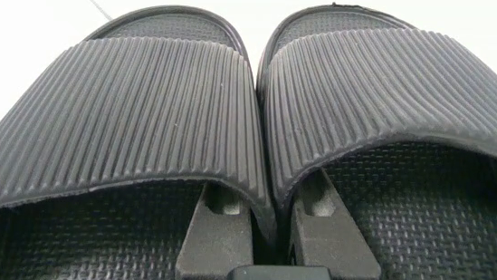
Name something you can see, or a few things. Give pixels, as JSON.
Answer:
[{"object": "black slippers", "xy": [250, 113]}]

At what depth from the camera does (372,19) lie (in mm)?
135

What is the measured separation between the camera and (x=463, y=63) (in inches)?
3.31

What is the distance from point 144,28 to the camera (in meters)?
0.130

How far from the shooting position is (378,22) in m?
0.133
